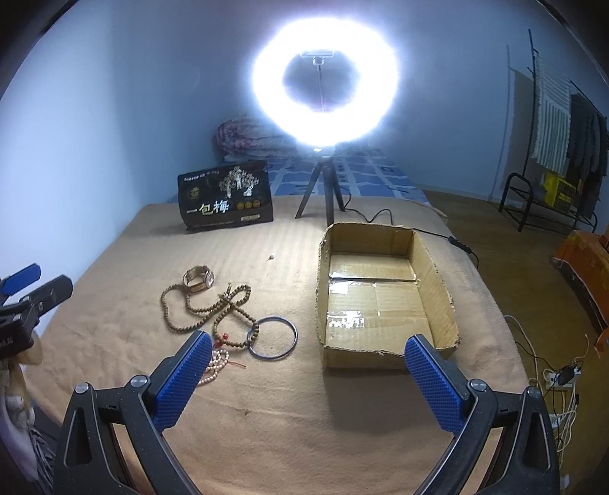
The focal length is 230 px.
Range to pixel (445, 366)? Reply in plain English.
Seen from the camera, pixel (445, 366) lies at a depth of 7.4 cm.
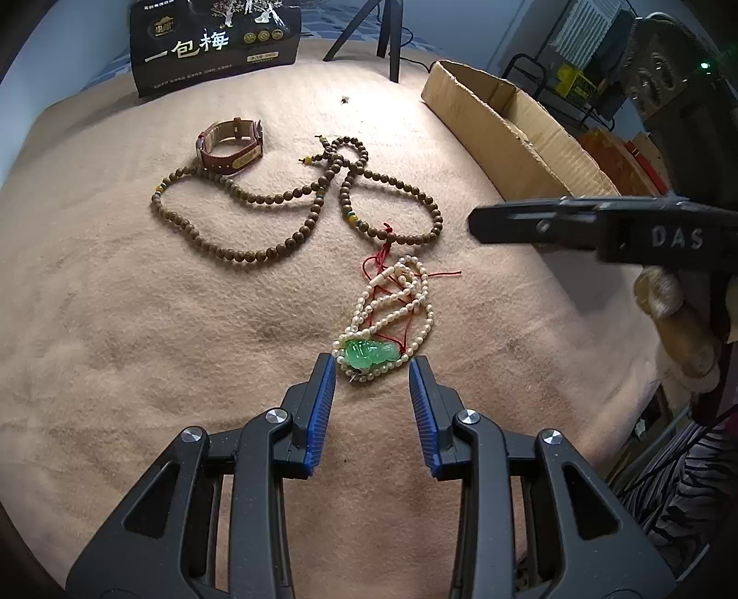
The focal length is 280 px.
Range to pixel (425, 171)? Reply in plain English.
Seen from the camera, pixel (425, 171) lies at a depth of 23.4 cm.
